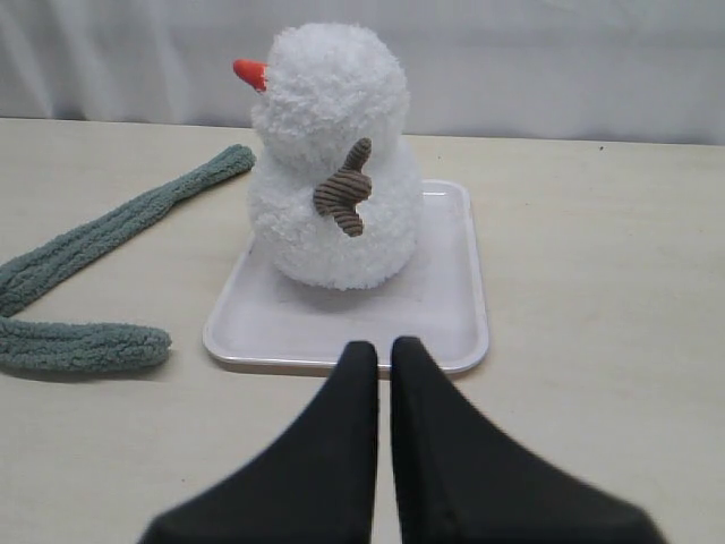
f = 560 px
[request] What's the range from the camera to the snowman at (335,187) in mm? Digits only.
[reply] 337
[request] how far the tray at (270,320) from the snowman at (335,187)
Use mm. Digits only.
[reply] 128
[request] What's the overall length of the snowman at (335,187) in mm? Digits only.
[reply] 182
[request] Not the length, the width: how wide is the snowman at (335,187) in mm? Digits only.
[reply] 115
